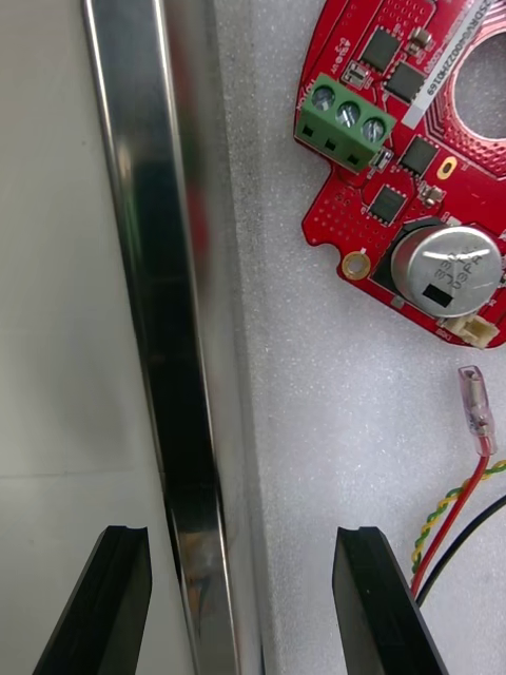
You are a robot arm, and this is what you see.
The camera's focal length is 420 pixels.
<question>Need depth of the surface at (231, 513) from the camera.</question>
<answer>9.2 centimeters</answer>
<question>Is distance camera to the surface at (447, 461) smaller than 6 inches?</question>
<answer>yes</answer>
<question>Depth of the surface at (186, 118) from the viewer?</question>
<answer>6.3 centimeters</answer>
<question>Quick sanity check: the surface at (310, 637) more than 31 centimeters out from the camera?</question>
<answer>no</answer>
